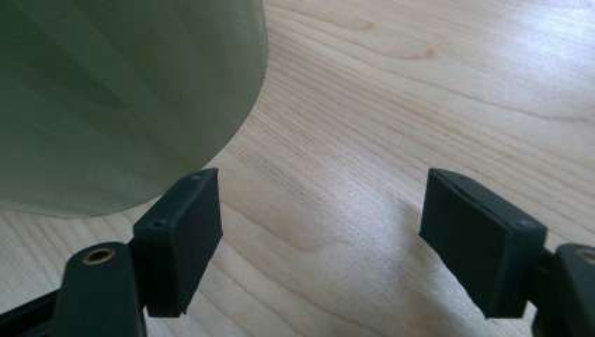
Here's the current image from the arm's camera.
deeper object, point <94, 212> vs the bucket at <119, 98>: point <94, 212>
point <514, 61> camera distance: 13.7 centimetres
point <376, 225> depth (from camera): 11.8 centimetres
point <299, 245> range from camera: 11.8 centimetres
point <493, 291> range from camera: 6.7 centimetres
depth to point <512, 254>: 6.3 centimetres
point <416, 295> camera distance: 10.7 centimetres
